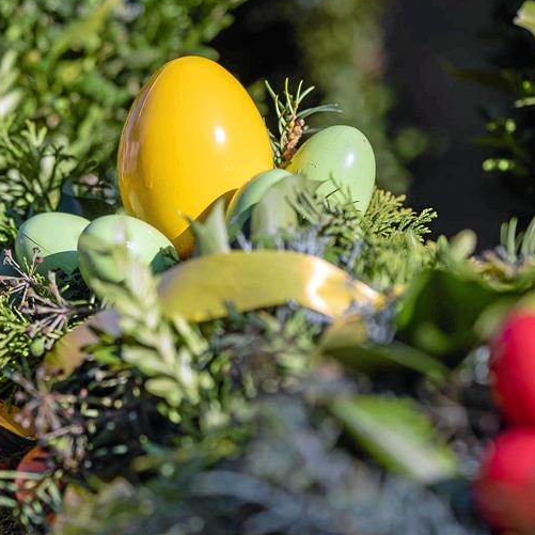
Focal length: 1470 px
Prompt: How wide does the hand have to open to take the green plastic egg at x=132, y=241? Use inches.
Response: 1.5

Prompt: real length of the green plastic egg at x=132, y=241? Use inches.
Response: 2.2

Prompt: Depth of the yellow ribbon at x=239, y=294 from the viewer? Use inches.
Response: 30.0

